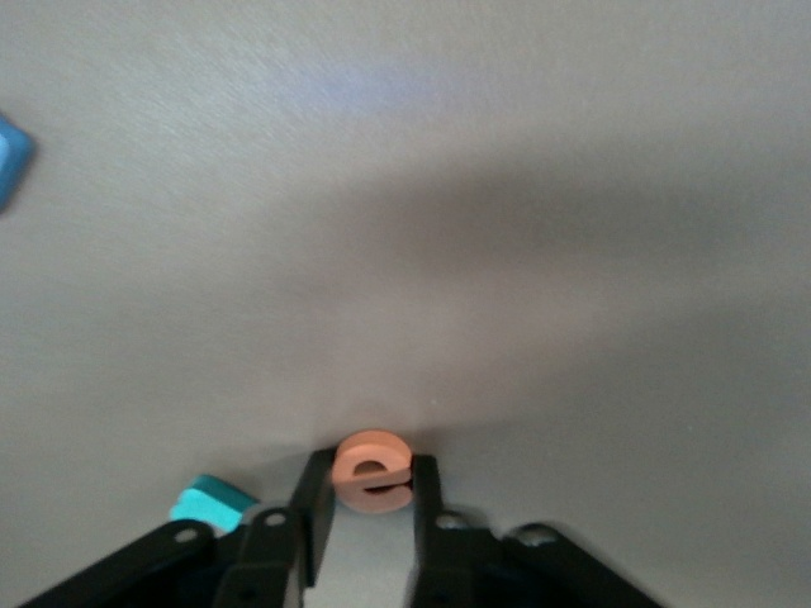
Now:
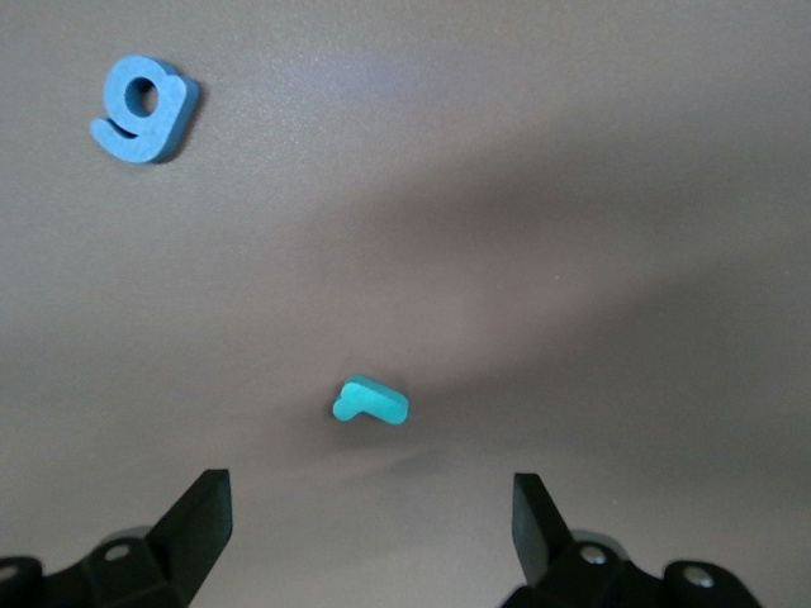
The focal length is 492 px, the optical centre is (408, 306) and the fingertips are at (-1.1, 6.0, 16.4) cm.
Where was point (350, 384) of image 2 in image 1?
[191, 490]
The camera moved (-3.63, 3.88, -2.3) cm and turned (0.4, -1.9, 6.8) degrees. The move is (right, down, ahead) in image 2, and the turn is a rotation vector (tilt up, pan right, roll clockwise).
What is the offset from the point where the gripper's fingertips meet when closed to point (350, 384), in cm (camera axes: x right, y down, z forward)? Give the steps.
In image 1: (191, 490)
Lens distortion: small
Without the rotation = (191, 490) rotated by (-0.4, 1.9, -6.8) degrees = (233, 515)
Shift in y = 515 - 384 = 131 px
Pixels from centre = 515 - 306 = 209 px
Depth = (focal length * move down - pixels from centre * move ahead) / shift = (492 * 3.88 - 209 * (-2.3)) / 131 = (1908.96 - (-480.7)) / 131 = 2389.66 / 131 = 18.2 cm
Right of the camera = (x - centre x) * depth / focal length = (350 - 408) * 18.2 / 492 = -2.1 cm
Down from the camera = (y - centre y) * depth / focal length = (384 - 306) * 18.2 / 492 = 2.9 cm
From the fingertips = (right, down, depth) - fingertips = (-2.1, 2.9, 18.2) - (-1.1, 6.0, 16.4) = (-1.0, -3.1, 1.8) cm
Between the fingers? no
